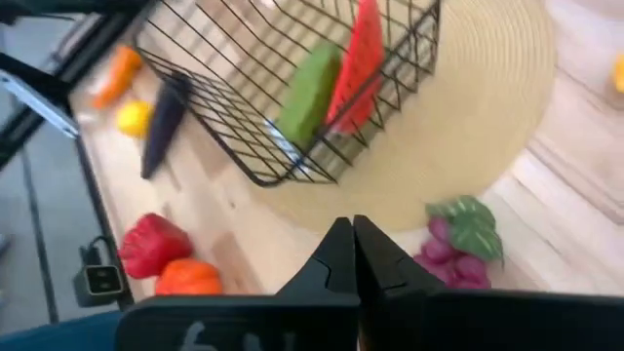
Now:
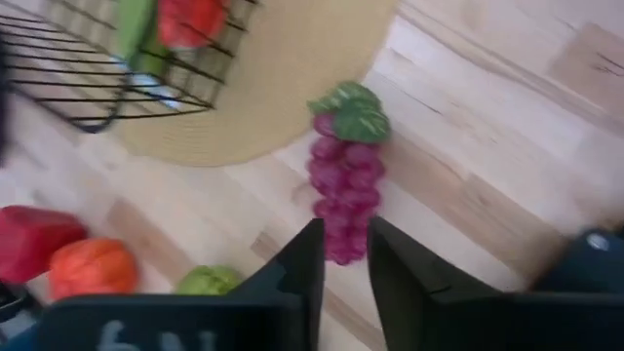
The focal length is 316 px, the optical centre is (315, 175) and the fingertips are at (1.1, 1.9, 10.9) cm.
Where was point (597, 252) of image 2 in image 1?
out of view
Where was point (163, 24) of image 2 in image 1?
[329, 112]
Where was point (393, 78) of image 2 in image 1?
[512, 204]
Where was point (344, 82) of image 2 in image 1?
[466, 196]
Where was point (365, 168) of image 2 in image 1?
[473, 280]
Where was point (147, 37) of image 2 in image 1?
[308, 117]
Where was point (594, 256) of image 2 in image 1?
out of view
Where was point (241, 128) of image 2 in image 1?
[356, 206]
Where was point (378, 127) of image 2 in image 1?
[494, 247]
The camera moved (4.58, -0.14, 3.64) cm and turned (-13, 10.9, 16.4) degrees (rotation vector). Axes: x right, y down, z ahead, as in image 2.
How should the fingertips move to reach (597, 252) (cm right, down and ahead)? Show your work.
In image 1: out of view, so can't triangulate
Depth ≈ 20.6 cm
Right of the camera ≈ 18.7 cm
Down from the camera ≈ 5.1 cm
Offset = (right, down, depth) − fingertips = (18.7, 5.1, 20.6) − (1.1, 1.9, 10.9) = (17.6, 3.2, 9.7) cm
Between the fingers? no
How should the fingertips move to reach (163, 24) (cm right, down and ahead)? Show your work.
In image 1: (329, 112)
Lens distortion: small
Without the rotation = (329, 112) rotated by (13, -10.9, -16.4) degrees = (237, 39)
Disparity in x = 237 − 163 = 74 px
Pixels from centre = 237 − 315 = -78 px
Depth = (focal length × move right − pixels from centre × move ahead) ÷ disparity = (316 × 4.58 − (-78) × 3.64) ÷ 74 = (1447.28 − (-283.92)) ÷ 74 = 1731.2 ÷ 74 = 23.4 cm
Right of the camera ≈ -11.4 cm
Down from the camera ≈ -11.3 cm
Offset = (right, down, depth) − fingertips = (-11.4, -11.3, 23.4) − (1.1, 1.9, 10.9) = (-12.5, -13.2, 12.5) cm
Between the fingers? no
